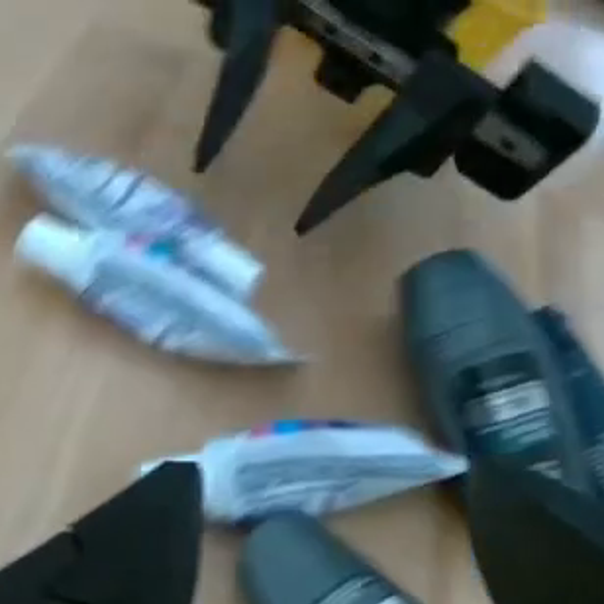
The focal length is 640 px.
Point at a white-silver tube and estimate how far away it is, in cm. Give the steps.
Location: (314, 467)
Edges: (297, 420), (308, 515)
Size in the image = √((308 - 297)² + (515 - 420)²) = 96 px
Actual size ≈ 2.7 cm
Distance = focal length · actual size / size in the image = 640 · 2.7 / 96 = 18.0 cm
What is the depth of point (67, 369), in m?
0.198
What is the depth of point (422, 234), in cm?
28.2
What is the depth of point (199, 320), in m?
0.199
